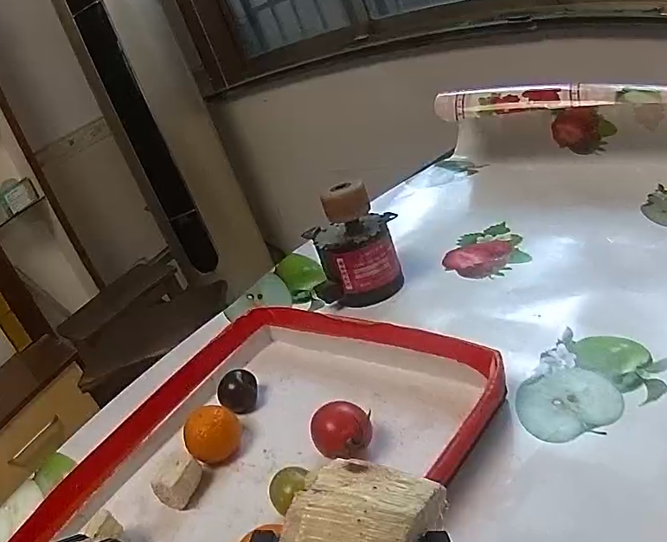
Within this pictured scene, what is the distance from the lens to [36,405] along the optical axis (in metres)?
1.544

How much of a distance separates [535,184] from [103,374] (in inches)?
40.00

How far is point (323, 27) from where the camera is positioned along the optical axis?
188.3 cm

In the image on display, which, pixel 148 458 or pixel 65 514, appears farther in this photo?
pixel 148 458

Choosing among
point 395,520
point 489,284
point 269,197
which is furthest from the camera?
point 269,197

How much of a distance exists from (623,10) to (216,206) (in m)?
1.538

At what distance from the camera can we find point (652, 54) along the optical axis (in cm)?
102.3

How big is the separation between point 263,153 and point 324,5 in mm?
648

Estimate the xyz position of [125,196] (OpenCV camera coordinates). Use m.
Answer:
(-0.867, -0.351, 2.129)

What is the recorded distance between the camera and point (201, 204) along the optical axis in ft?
6.464

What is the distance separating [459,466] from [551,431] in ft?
0.167

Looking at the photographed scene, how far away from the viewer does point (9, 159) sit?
5.833 ft

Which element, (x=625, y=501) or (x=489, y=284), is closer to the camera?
(x=625, y=501)

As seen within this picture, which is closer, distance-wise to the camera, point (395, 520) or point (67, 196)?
point (395, 520)

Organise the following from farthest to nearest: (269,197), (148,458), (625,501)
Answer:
(269,197) → (148,458) → (625,501)

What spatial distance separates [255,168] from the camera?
219.7 centimetres

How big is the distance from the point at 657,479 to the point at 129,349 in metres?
1.192

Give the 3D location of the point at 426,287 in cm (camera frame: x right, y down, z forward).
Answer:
(7.1, 1.1, 40.6)

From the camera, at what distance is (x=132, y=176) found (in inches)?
84.75

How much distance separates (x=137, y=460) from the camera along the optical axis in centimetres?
32.0

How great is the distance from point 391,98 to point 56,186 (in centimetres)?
132.0

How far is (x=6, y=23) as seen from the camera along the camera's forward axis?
1640 millimetres

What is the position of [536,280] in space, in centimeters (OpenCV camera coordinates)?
(14.5, 0.2, 36.5)
